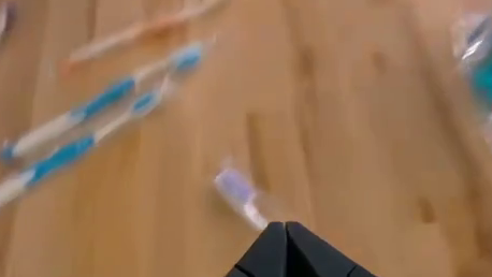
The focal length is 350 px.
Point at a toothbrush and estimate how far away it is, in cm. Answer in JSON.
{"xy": [184, 59], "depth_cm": 30.6}
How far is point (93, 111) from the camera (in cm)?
28.3
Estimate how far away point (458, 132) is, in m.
0.286
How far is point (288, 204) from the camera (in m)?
0.260
